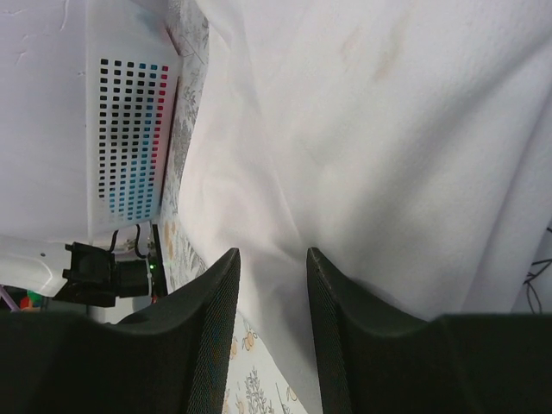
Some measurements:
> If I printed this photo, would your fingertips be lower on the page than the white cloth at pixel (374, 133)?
Yes.
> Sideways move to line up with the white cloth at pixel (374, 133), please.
1.2 in to the right to line up with the white cloth at pixel (374, 133).
